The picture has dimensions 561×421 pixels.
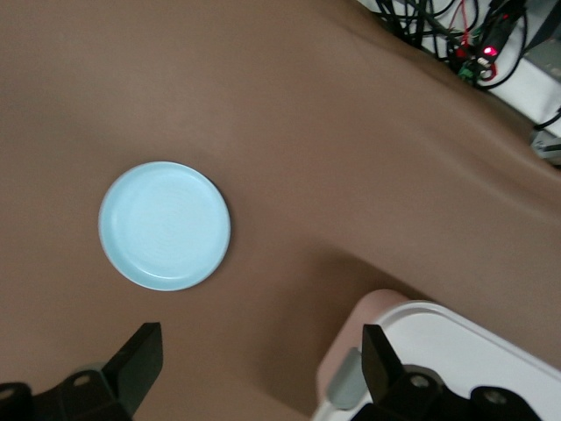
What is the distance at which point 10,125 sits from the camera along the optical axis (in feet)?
1.599

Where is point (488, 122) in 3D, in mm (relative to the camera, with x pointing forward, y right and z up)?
(494, 301, 135)

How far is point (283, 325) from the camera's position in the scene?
521 mm

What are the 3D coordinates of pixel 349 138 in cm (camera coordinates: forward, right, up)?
(49.9, 9.7, 11.2)

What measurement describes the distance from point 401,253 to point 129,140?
439 mm

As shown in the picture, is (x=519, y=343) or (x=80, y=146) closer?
(x=80, y=146)

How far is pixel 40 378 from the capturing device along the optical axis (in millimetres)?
520

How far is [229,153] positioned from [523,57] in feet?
1.479

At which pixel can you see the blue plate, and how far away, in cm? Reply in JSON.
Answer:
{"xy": [164, 225], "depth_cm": 49.9}

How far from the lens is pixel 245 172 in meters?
0.500

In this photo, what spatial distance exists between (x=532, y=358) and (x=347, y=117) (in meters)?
0.375

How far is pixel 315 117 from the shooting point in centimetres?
49.6

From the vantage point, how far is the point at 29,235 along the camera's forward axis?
0.501m

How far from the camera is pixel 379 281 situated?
518 mm

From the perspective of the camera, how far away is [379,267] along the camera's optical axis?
20.32 inches

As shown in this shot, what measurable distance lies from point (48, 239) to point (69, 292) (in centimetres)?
8.6

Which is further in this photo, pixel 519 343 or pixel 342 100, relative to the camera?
pixel 519 343

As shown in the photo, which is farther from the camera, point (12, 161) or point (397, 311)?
point (12, 161)
